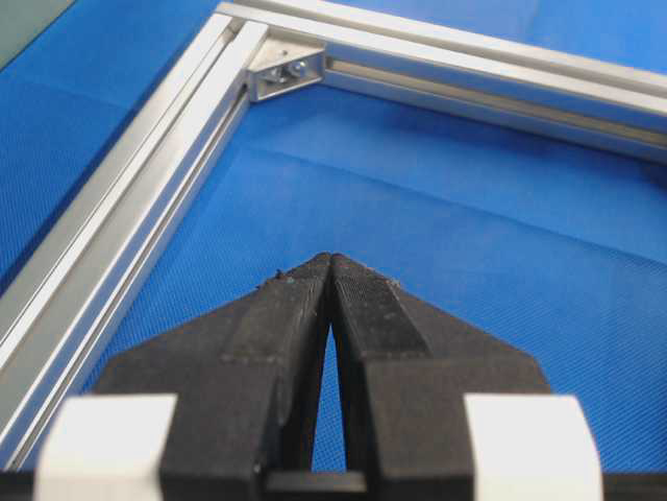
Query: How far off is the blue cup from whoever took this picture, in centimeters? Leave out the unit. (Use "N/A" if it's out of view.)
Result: N/A
Query: Where in the image can you see the corner bracket? (Use "N/A" if it's out of view.)
Result: (285, 72)
